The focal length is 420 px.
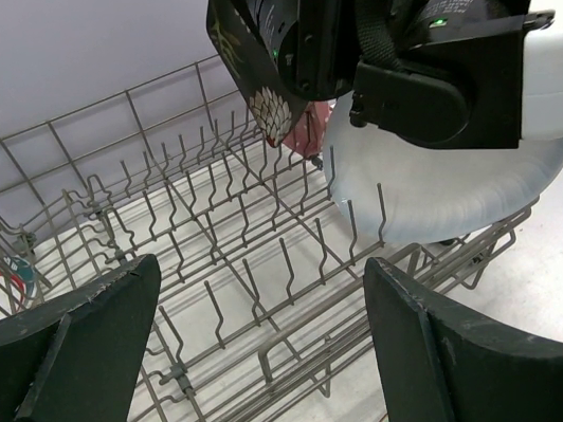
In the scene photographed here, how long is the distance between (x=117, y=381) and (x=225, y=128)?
0.613 meters

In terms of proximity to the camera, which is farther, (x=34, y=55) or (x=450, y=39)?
(x=34, y=55)

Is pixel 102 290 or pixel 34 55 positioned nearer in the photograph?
pixel 102 290

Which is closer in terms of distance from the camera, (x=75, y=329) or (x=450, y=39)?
(x=75, y=329)

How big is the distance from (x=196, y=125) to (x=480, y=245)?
467 millimetres

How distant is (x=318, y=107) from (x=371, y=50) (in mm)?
315

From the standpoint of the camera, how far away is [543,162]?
1.031 feet

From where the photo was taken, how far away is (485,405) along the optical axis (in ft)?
0.203

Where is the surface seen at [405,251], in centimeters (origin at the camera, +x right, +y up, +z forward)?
(14.6, -4.7, 49.0)

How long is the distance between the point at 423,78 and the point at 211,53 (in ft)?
1.605

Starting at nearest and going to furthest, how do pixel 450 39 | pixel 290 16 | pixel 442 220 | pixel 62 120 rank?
pixel 450 39 → pixel 290 16 → pixel 442 220 → pixel 62 120

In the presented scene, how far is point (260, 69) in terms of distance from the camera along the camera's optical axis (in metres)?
0.481

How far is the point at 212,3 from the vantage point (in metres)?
0.500

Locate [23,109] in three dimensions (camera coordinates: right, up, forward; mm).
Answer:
(-322, 127, 511)

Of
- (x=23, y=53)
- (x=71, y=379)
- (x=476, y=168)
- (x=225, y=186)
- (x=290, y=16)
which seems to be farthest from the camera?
(x=225, y=186)

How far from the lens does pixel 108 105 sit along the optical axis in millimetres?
569

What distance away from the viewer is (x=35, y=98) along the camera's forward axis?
51.2 centimetres

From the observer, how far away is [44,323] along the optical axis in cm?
8.3

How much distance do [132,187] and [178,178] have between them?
0.072 meters

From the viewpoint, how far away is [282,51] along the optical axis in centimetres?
22.2

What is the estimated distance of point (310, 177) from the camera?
629 mm

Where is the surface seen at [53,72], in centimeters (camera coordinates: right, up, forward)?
(-28.1, 17.1, 50.6)

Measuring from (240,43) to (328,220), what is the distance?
25.1 cm
